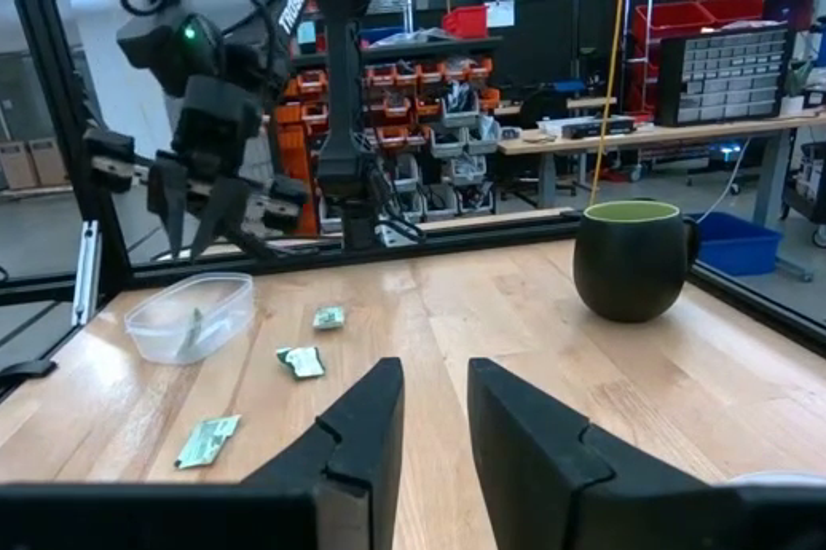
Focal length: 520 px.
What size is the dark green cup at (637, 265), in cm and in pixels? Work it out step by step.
Actual span ≈ 12.0 cm
Endpoints: (637, 201), (637, 321)
Span in the image = 321 − 201 = 120 px
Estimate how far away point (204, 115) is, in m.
0.408
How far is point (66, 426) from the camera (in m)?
0.432
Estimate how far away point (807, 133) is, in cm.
289.4
